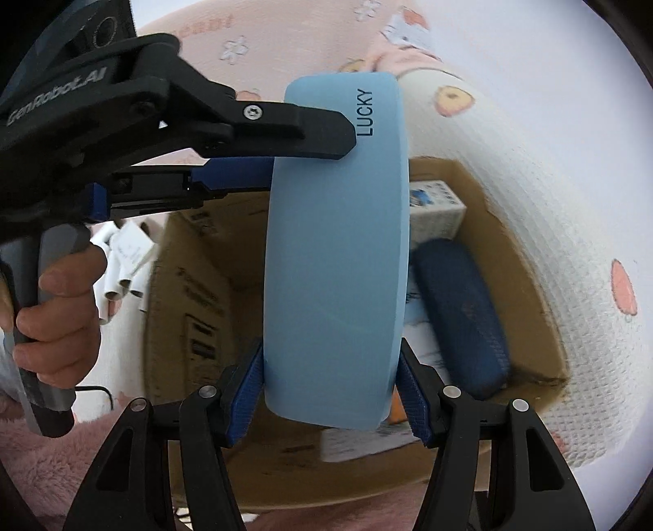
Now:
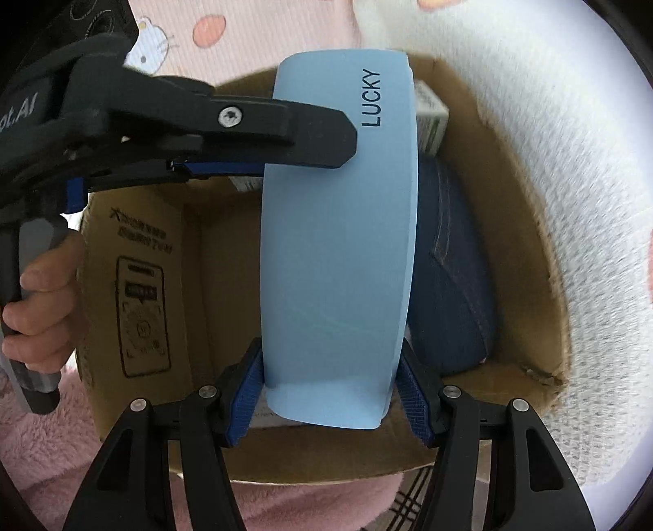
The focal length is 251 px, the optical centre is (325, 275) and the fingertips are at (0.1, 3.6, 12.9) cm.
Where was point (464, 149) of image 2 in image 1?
[475, 231]
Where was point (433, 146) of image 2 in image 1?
[452, 231]
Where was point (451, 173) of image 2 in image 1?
[466, 250]
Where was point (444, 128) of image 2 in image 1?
[461, 218]
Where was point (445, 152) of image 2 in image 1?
[461, 236]
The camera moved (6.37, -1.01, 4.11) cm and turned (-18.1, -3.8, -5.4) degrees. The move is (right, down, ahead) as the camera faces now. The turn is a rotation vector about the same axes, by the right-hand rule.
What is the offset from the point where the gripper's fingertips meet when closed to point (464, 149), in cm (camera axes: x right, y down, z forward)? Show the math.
In image 1: (475, 231)
Lens distortion: noticeable, but triangulation still works here
Corrected for the turn = (475, 231) rotated by (18.1, 3.8, 5.4) degrees = (525, 155)
Disparity in x = 525 - 464 = 61 px
Pixels from centre = 525 - 325 = 200 px
Depth = (focal length * move right - pixels from centre * move ahead) / disparity = (251 * 6.37 - 200 * 4.11) / 61 = (1598.87 - 822) / 61 = 776.87 / 61 = 12.7 cm
Right of the camera ≈ 8.8 cm
Down from the camera ≈ -7.9 cm
Offset = (right, down, depth) - fingertips = (8.8, -7.9, 12.7) - (0.1, 3.6, 12.9) = (8.7, -11.5, -0.2) cm
Is that point where the fingertips would close? no
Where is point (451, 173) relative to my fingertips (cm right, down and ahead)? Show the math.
In image 1: (466, 250)
Lens distortion: too large to triangulate
Depth by eye ≈ 14.7 cm
Right of the camera ≈ 8.7 cm
Down from the camera ≈ -7.0 cm
Offset = (right, down, depth) - fingertips = (8.7, -7.0, 14.7) - (0.1, 3.6, 12.9) = (8.6, -10.6, 1.8) cm
Is that point where the fingertips would close? no
